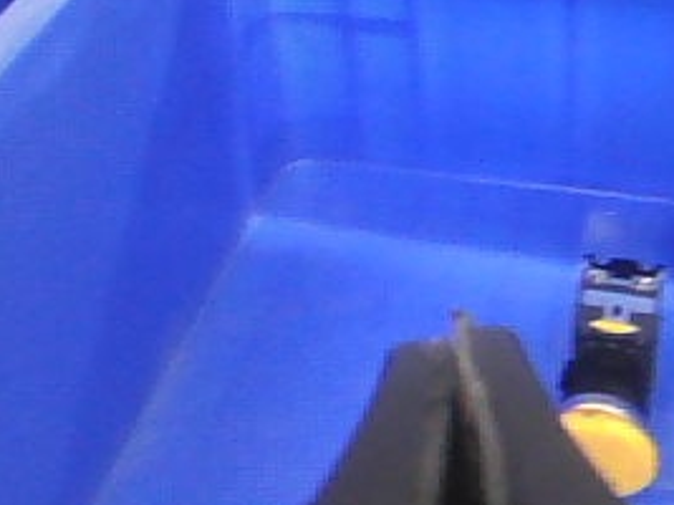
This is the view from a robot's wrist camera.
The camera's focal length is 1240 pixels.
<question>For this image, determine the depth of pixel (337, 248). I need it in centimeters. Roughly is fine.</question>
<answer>about 51 centimeters</answer>
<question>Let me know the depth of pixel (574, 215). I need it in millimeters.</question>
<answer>about 508 millimeters</answer>
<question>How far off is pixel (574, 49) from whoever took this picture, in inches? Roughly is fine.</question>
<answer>about 18 inches</answer>
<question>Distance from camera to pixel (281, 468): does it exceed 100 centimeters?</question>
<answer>no</answer>
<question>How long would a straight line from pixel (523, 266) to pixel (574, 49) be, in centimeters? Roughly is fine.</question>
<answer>about 9 centimeters</answer>
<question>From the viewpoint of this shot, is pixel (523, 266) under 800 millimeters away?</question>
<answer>yes</answer>
